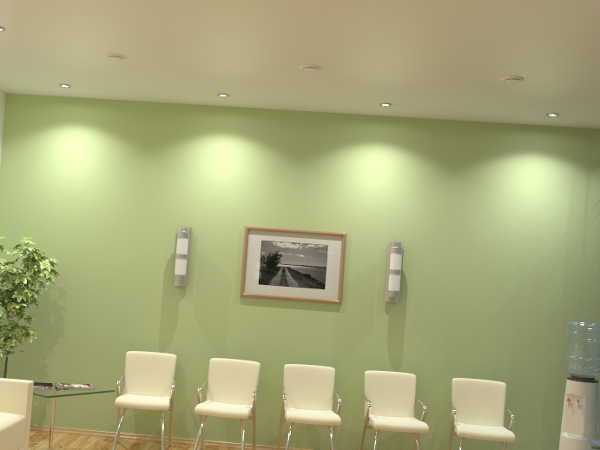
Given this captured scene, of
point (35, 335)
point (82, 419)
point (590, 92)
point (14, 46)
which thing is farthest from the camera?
point (82, 419)

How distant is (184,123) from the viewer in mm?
7650

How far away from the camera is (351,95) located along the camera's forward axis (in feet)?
22.7

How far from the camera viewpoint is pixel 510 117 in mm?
7433

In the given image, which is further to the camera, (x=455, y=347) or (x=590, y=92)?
(x=455, y=347)

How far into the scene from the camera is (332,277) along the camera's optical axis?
7.55 m

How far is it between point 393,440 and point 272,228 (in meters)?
2.37

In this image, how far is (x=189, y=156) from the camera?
7.63m

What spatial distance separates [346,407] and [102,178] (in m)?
3.30

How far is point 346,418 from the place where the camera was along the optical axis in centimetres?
746

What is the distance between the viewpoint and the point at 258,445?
743 centimetres

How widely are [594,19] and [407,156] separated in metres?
3.03

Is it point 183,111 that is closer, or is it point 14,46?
point 14,46

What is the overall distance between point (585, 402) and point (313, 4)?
4.08 metres

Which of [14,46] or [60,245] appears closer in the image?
[14,46]

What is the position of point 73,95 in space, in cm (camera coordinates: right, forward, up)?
(-225, 756, 129)

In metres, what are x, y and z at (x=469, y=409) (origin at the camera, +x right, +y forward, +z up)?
(1.57, 7.23, -1.72)

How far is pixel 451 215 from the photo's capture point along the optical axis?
761 cm

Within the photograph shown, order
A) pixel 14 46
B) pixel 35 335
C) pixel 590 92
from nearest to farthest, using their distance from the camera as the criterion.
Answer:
pixel 14 46 < pixel 590 92 < pixel 35 335

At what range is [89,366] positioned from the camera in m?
7.47

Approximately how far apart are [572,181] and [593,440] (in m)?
2.64

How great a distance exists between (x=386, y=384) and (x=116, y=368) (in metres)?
2.64

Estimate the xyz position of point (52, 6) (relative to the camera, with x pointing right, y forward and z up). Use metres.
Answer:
(-1.62, 5.00, 1.43)
